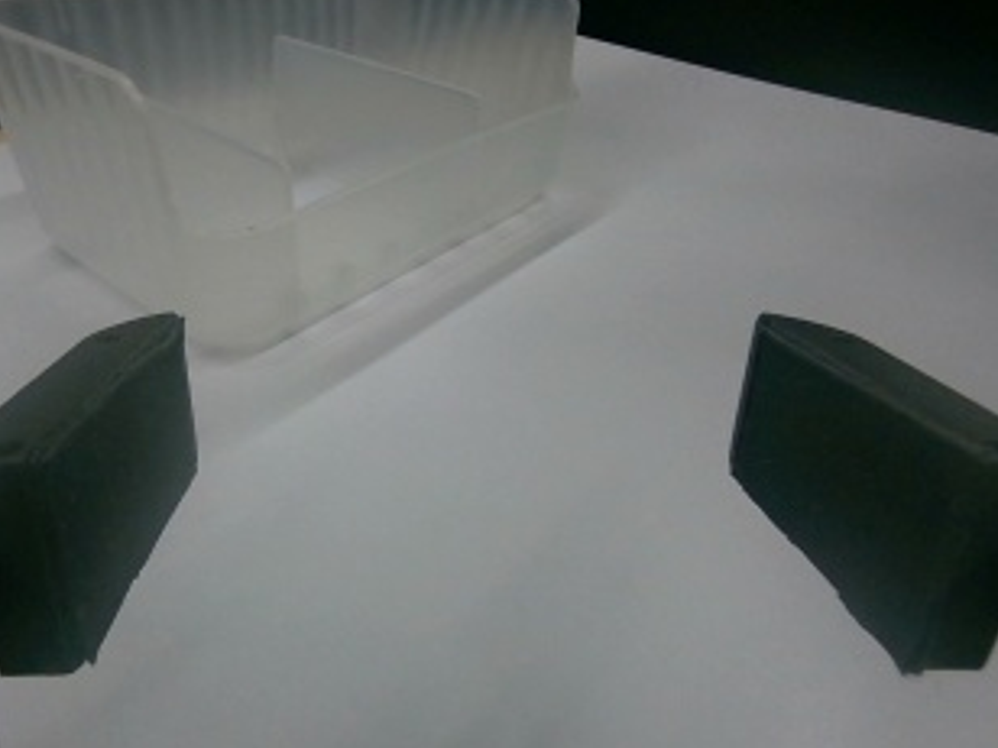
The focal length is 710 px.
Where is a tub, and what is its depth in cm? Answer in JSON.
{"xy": [270, 163], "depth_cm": 24.3}
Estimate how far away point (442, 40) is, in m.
0.379
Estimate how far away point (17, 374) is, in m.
0.234
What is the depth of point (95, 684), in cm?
15.0
